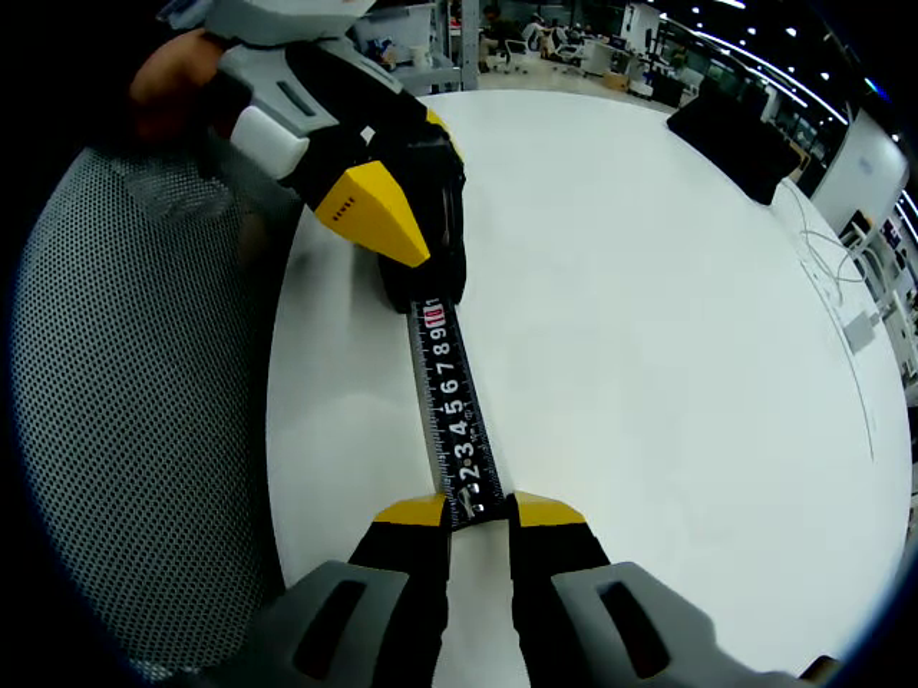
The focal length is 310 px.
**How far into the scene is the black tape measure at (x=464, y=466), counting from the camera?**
12.3 centimetres

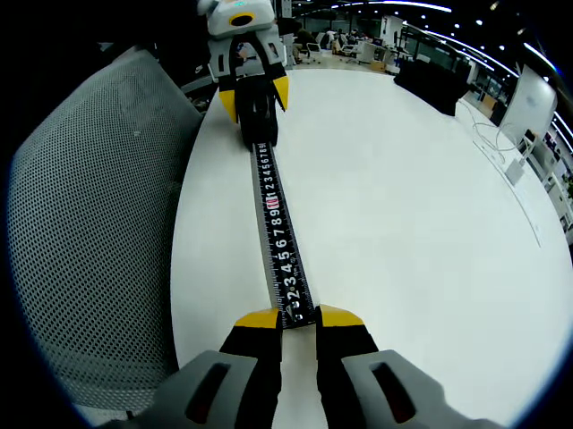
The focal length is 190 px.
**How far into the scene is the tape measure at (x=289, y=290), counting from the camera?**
12.6 centimetres

